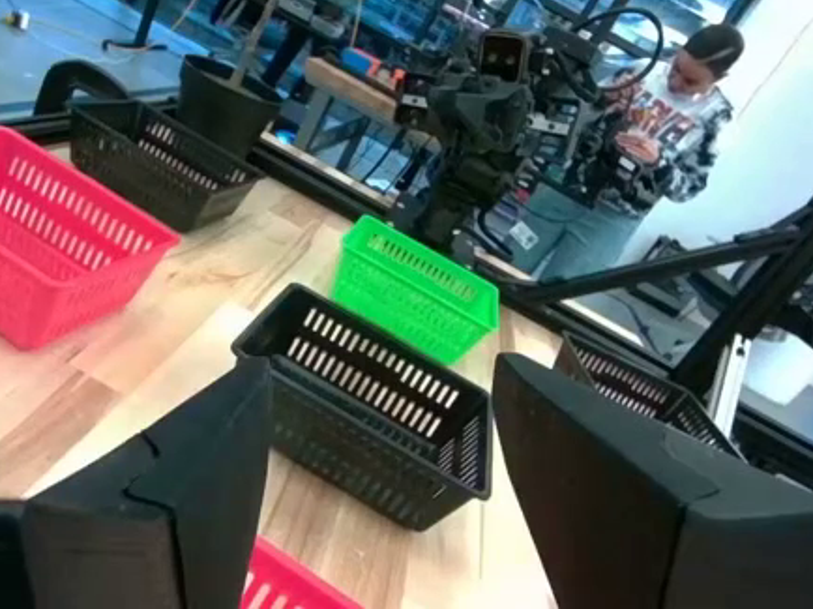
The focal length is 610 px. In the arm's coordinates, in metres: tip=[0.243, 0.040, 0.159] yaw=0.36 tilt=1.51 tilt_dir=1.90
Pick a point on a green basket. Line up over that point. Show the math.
Green basket: at (405, 287)
Where the gripper would land: below the picture
Offset right in the picture: about 0.120 m
Offset up in the picture: about 0.379 m
Picture right, in the arm's axes = (cos(yaw), sin(yaw)) = (cos(0.36), sin(0.36)) = (0.936, 0.352)
Picture up, in the arm's axes = (-sin(yaw), cos(yaw)) = (-0.352, 0.936)
Move = offset right * picture right + offset up * picture up = 0.120 * (0.936, 0.352) + 0.379 * (-0.352, 0.936) = (-0.021, 0.397) m
Target = tip + move = (0.243, 0.040) + (-0.021, 0.397) = (0.222, 0.437) m
Length of the move = sqrt((-0.021)^2 + 0.397^2) = 0.398 m
Already lined up (within 0.02 m)? 0.398 >= 0.02, so no
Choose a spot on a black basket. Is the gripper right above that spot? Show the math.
Black basket: at (377, 441)
Where the gripper would land: below the picture
Offset right in the picture: about 0.084 m
Offset up in the picture: about 0.176 m
Picture right, in the arm's axes = (cos(yaw), sin(yaw)) = (cos(0.36), sin(0.36)) = (0.936, 0.352)
Picture up, in the arm's axes = (-sin(yaw), cos(yaw)) = (-0.352, 0.936)
Move = offset right * picture right + offset up * picture up = 0.084 * (0.936, 0.352) + 0.176 * (-0.352, 0.936) = (0.017, 0.194) m
Target = tip + move = (0.243, 0.040) + (0.017, 0.194) = (0.260, 0.234) m
Length of the move = sqrt(0.017^2 + 0.194^2) = 0.195 m
Lined up (within 0.02 m)? 0.195 >= 0.02, so no
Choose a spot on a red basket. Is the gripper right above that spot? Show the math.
Red basket: at (14, 193)
Where the gripper would land: below the picture
Offset right in the picture: about -0.179 m
Offset up in the picture: about 0.311 m
Picture right, in the arm's axes = (cos(yaw), sin(yaw)) = (cos(0.36), sin(0.36)) = (0.936, 0.352)
Picture up, in the arm's axes = (-sin(yaw), cos(yaw)) = (-0.352, 0.936)
Move = offset right * picture right + offset up * picture up = -0.179 * (0.936, 0.352) + 0.311 * (-0.352, 0.936) = (-0.277, 0.228) m
Target = tip + move = (0.243, 0.040) + (-0.277, 0.228) = (-0.034, 0.268) m
Length of the move = sqrt((-0.277)^2 + 0.228^2) = 0.359 m
Lined up (within 0.02 m)? 0.359 >= 0.02, so no
